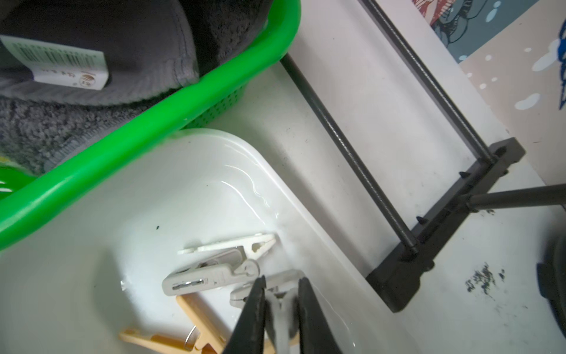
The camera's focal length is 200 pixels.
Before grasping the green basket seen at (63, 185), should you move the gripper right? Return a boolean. false
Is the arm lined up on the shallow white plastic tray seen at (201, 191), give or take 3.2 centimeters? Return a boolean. false
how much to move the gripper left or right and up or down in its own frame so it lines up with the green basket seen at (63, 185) You'd move 8.8 centimeters left and 4.9 centimeters up.
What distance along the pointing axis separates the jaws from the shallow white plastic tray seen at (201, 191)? I'd say 9.4 centimeters.
